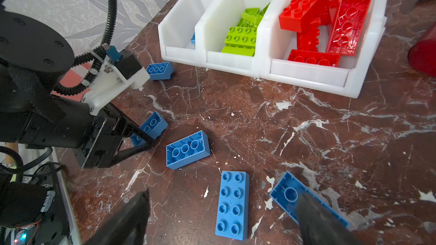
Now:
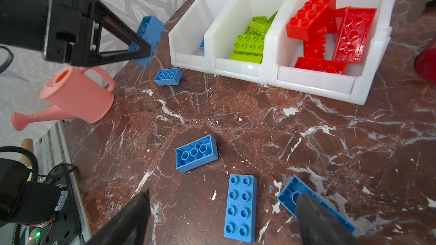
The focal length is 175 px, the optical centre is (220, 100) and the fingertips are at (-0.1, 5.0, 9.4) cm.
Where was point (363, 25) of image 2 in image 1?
[357, 16]
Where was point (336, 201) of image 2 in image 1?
[329, 196]
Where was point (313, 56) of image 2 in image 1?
[307, 48]
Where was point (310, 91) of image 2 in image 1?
[303, 85]
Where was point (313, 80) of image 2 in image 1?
[307, 73]
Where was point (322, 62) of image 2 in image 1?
[316, 55]
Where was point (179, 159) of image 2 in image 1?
[170, 156]
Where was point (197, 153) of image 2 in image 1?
[188, 149]
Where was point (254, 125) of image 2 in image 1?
[247, 120]
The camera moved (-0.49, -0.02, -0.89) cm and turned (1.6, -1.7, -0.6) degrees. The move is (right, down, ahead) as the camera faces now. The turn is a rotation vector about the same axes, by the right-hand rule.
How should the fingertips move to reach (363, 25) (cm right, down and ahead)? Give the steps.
In image 1: (357, 16)
Lens distortion: small
Corrected for the turn = (357, 16) rotated by (-1.6, 1.7, 0.6) degrees = (365, 21)
Shift in y = 21 - 25 = -4 px, too small to triangulate
Estimated depth: about 22.5 cm
Right of the camera: about 18.5 cm
Down from the camera: about -9.1 cm
From the fingertips = (right, down, depth) - fingertips = (18.5, -9.1, 22.5) - (-0.1, 5.0, 9.4) = (18.6, -14.1, 13.1) cm
Between the fingers? no
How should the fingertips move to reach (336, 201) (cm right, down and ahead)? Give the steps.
In image 1: (329, 196)
Lens distortion: small
Corrected for the turn = (329, 196) rotated by (-1.6, 1.7, 0.6) degrees = (337, 206)
Shift in y = 206 - 201 = 5 px, too small to triangulate
Estimated depth: about 18.7 cm
Right of the camera: about 12.5 cm
Down from the camera: about 10.1 cm
From the fingertips = (right, down, depth) - fingertips = (12.5, 10.1, 18.7) - (-0.1, 5.0, 9.4) = (12.6, 5.1, 9.3) cm
Between the fingers? no
